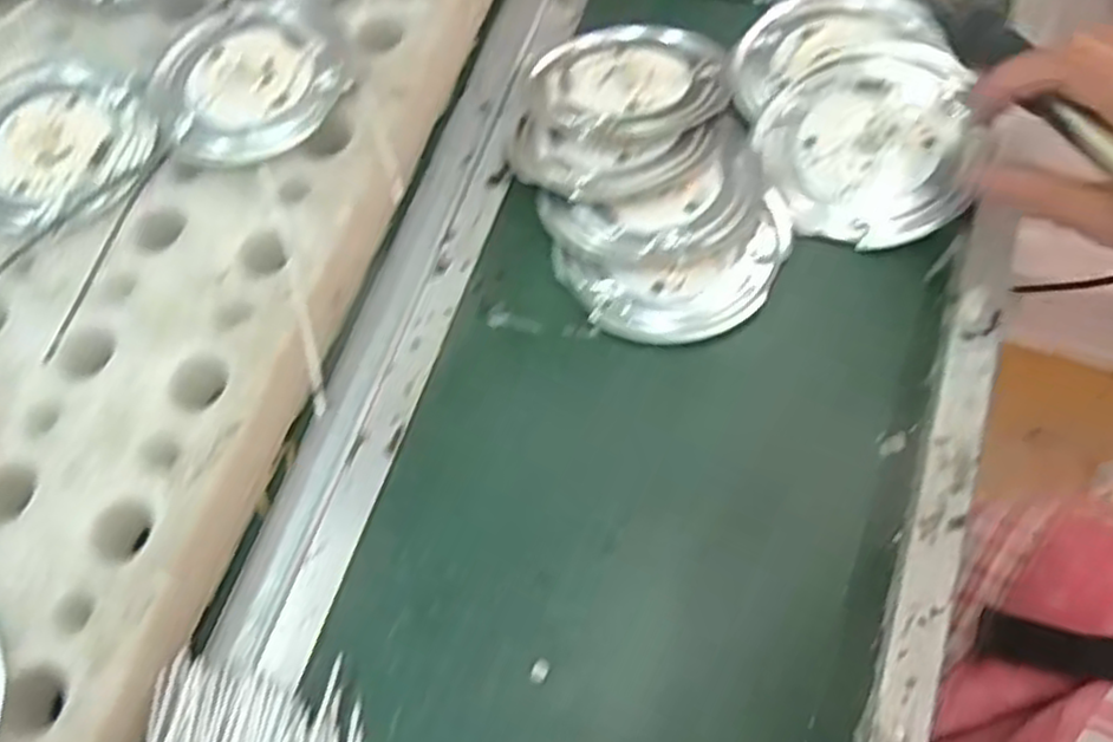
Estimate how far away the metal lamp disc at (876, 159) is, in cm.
38.5
